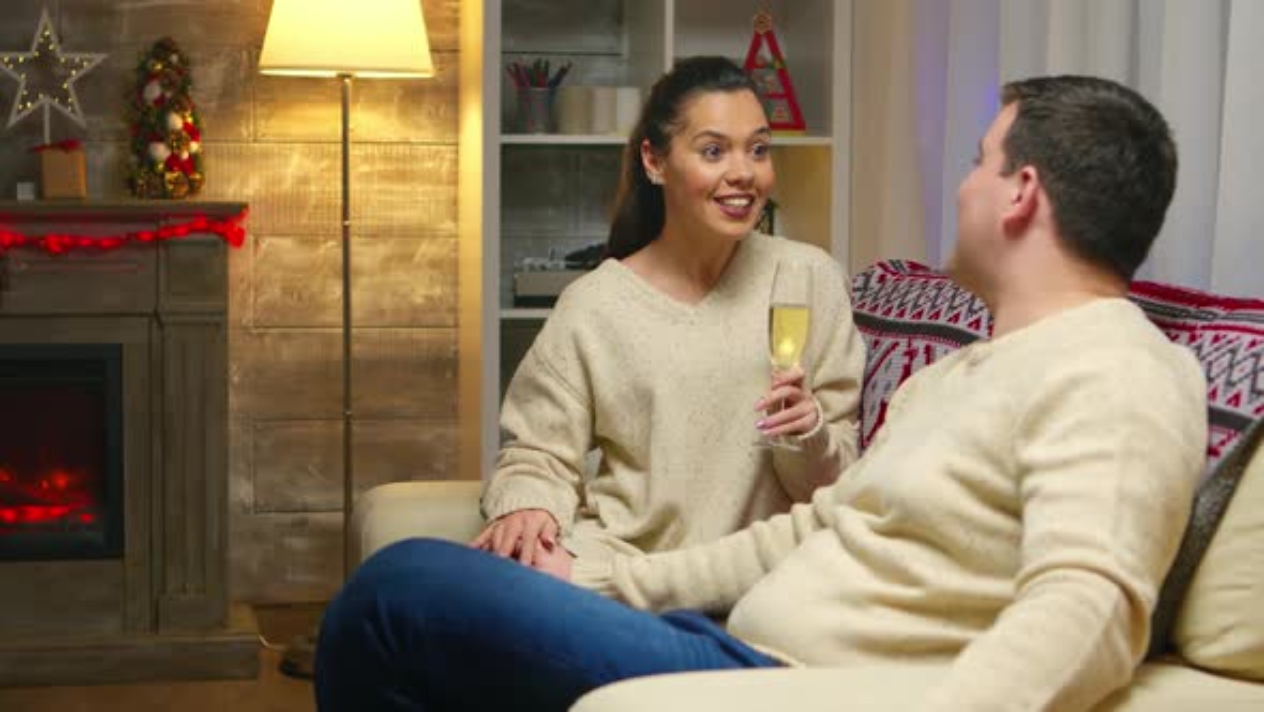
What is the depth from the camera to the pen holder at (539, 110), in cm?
430.9
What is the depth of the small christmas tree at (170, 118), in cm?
439.8
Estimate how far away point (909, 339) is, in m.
2.63
